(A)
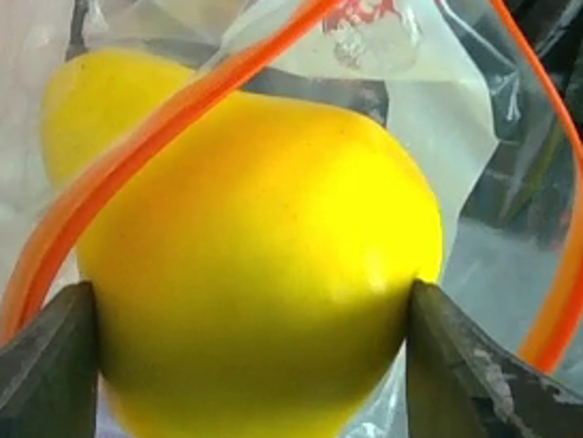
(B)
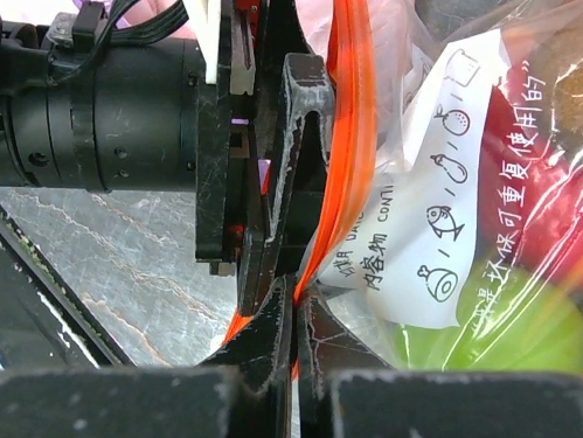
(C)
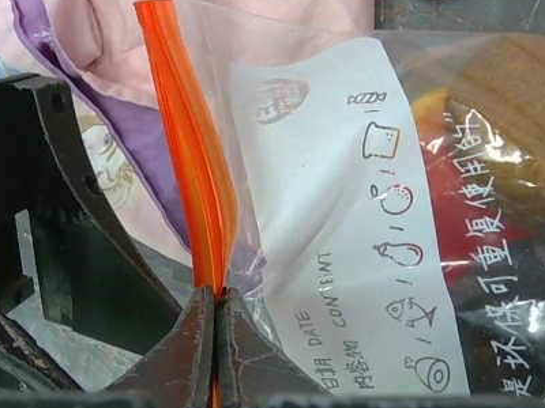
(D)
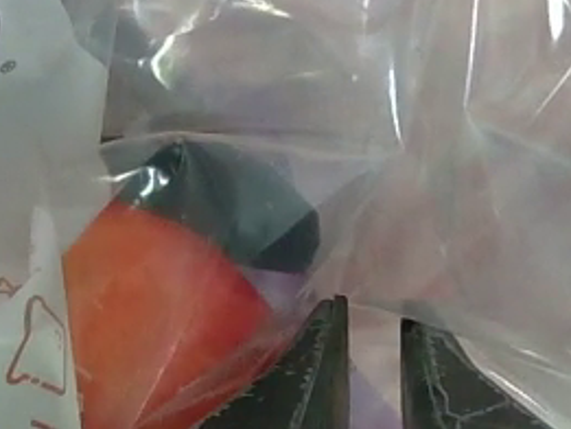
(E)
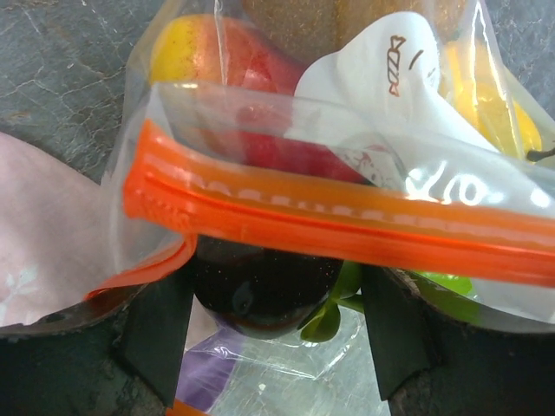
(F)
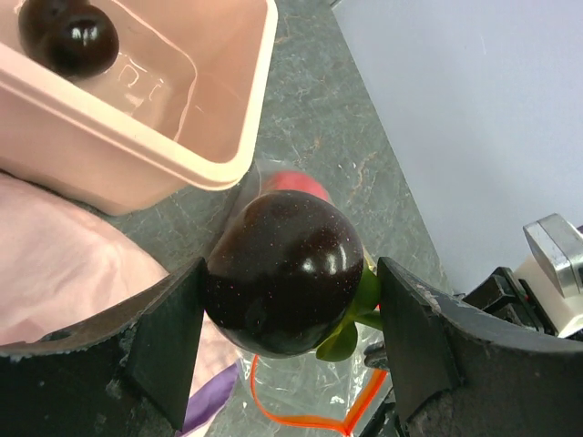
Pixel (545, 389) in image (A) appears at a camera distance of 4 in.
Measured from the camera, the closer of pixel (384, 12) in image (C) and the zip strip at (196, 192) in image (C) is the zip strip at (196, 192) in image (C).
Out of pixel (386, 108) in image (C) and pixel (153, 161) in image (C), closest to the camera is pixel (386, 108) in image (C).
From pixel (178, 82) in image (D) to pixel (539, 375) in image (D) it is 3 in.
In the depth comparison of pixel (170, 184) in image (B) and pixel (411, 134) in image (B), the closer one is pixel (411, 134) in image (B).
